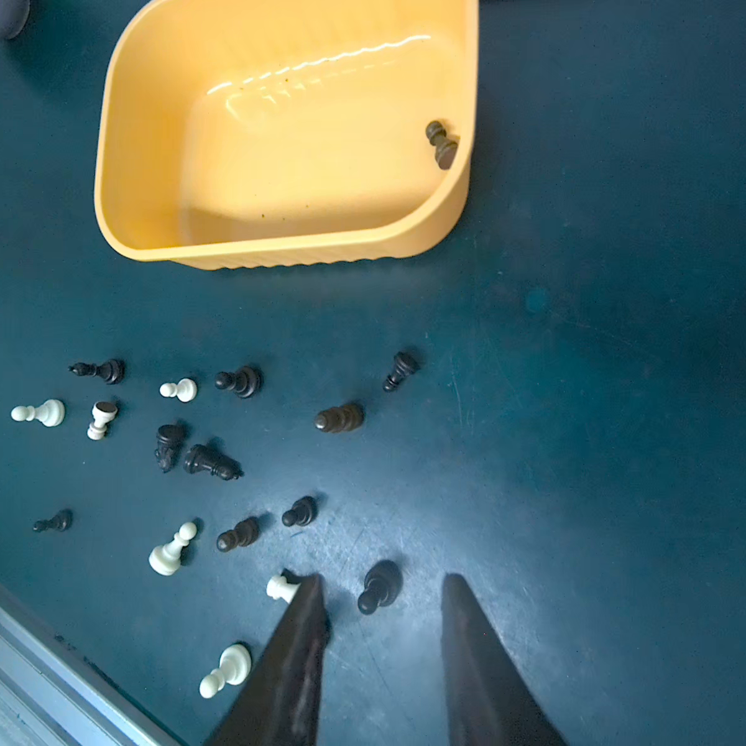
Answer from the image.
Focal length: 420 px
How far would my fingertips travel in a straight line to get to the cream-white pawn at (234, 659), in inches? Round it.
9
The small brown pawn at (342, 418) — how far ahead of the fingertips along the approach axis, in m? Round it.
0.15
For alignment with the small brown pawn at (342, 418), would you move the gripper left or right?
left
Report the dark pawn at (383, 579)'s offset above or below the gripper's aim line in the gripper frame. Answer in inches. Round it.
5 down
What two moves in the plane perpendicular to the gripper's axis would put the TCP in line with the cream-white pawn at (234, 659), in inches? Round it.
4 to the left; 8 down
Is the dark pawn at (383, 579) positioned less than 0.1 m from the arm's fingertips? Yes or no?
No
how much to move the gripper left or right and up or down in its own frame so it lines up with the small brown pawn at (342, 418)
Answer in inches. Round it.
1 to the left; 2 down
